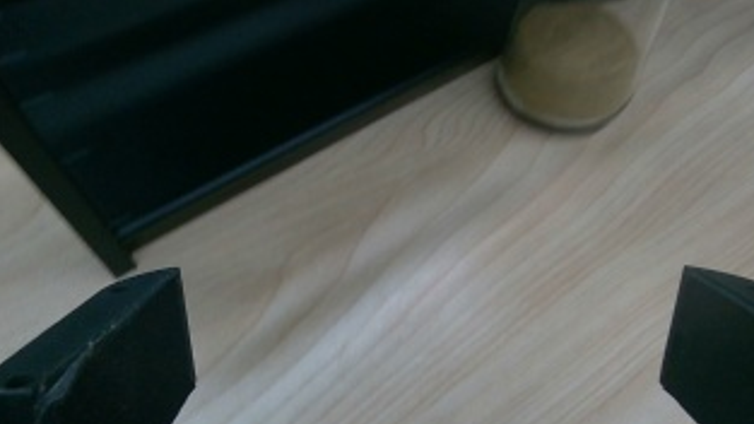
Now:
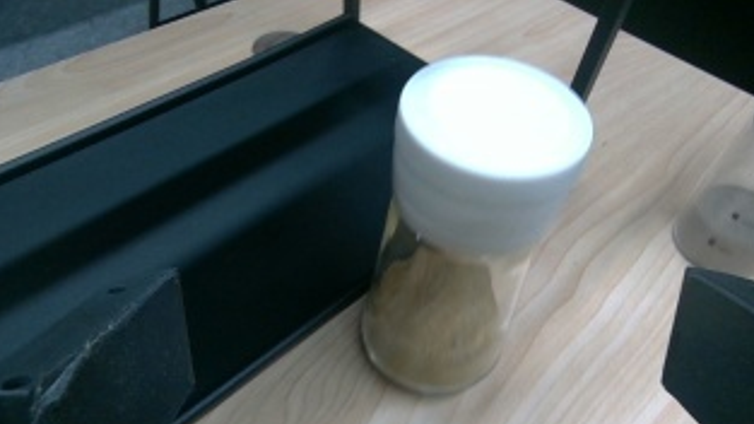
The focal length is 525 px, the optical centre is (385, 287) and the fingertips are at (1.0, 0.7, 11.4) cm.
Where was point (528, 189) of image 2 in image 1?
out of view
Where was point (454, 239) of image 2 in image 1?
out of view
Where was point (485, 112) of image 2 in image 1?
out of view
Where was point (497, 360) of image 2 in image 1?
[628, 103]
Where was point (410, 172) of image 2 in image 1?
out of view
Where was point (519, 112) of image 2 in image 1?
out of view
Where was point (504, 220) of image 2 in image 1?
out of view
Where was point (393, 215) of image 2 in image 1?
out of view
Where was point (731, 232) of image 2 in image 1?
out of view
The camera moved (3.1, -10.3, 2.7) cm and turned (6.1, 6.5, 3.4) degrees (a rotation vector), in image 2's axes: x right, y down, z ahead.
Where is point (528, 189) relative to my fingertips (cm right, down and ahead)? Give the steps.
Same point in image 1: out of view, so can't triangulate
Estimated depth ≈ 15.4 cm
Right of the camera = (x - centre x) * depth / focal length = (528 - 385) * 15.4 / 525 = 4.2 cm
Down from the camera = (y - centre y) * depth / focal length = (189 - 287) * 15.4 / 525 = -2.9 cm
Offset = (right, down, depth) - fingertips = (4.2, -2.9, 15.4) - (1.0, 0.7, 11.4) = (3.2, -3.6, 4.0) cm
Between the fingers? no
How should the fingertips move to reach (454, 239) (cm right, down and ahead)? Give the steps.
Same point in image 1: out of view, so can't triangulate
Estimated depth ≈ 17.1 cm
Right of the camera = (x - centre x) * depth / focal length = (454 - 385) * 17.1 / 525 = 2.2 cm
Down from the camera = (y - centre y) * depth / focal length = (239 - 287) * 17.1 / 525 = -1.6 cm
Offset = (right, down, depth) - fingertips = (2.2, -1.6, 17.1) - (1.0, 0.7, 11.4) = (1.2, -2.3, 5.7) cm
Between the fingers? no
